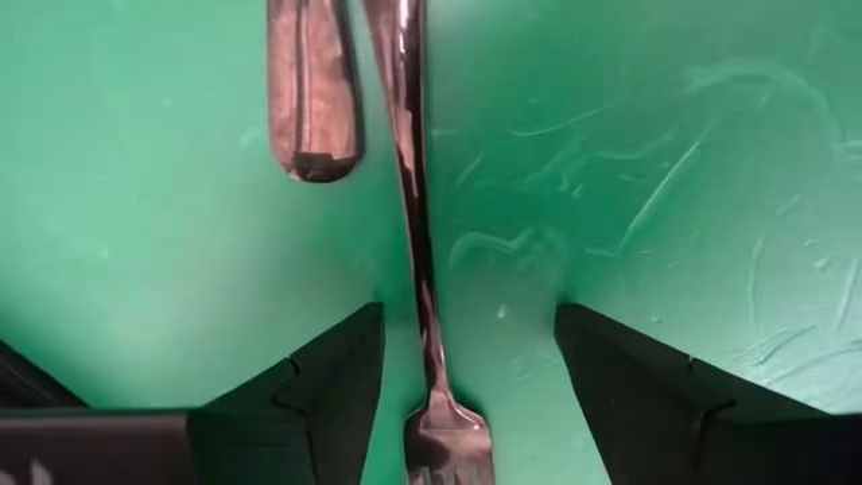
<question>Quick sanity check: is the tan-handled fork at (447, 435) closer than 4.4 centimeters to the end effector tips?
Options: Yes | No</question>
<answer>Yes</answer>
